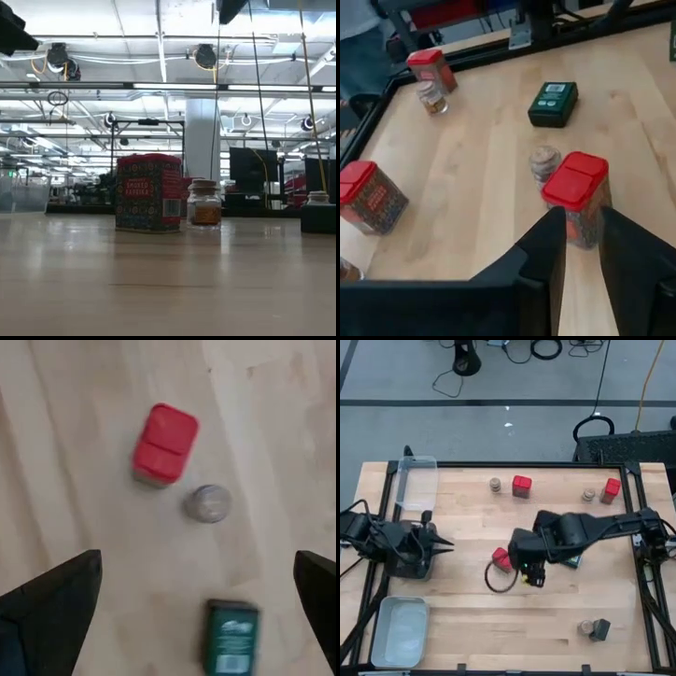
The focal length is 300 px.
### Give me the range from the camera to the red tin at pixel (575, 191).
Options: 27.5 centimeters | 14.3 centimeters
27.5 centimeters

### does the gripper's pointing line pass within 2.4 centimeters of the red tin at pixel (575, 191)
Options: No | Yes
No

